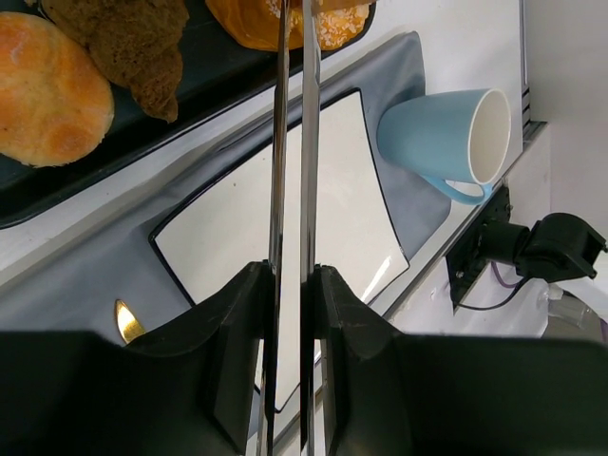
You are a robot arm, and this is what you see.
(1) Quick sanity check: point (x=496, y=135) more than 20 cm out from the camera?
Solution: Yes
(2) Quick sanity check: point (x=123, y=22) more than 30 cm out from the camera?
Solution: No
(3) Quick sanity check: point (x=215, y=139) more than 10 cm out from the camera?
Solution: Yes
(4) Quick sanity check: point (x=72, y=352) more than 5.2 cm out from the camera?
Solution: No
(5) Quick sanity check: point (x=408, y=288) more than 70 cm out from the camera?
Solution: No
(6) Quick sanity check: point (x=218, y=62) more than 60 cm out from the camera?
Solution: No
